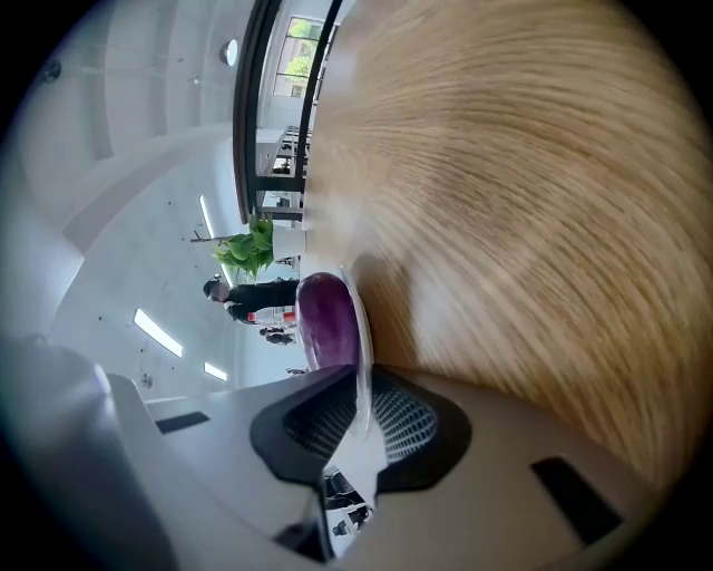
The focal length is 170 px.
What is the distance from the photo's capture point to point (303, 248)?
47.7 centimetres

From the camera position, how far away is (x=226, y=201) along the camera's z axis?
376.1 centimetres

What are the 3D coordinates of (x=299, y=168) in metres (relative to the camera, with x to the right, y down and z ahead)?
(-0.214, -0.406, 0.523)

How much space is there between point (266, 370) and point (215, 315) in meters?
2.445

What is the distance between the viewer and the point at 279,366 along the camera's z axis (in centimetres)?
474.9

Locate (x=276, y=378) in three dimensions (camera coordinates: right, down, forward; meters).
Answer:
(-2.528, 3.019, 4.498)

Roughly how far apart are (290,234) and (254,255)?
11.2 centimetres

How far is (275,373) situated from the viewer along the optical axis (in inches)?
180.60

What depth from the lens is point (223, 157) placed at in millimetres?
2963

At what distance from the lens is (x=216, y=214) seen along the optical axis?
3833mm

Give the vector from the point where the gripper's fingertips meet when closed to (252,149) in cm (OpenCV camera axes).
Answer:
(-34.6, -49.1, 31.3)

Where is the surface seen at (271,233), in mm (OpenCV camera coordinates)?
(-233, -128, 412)

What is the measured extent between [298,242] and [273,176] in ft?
0.962

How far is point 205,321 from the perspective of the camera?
373.1cm

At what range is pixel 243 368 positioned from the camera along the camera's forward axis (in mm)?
4246

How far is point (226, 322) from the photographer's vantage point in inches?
183.16

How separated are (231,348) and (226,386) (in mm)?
1168

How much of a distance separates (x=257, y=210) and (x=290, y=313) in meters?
0.437

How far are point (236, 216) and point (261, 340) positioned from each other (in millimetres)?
3988
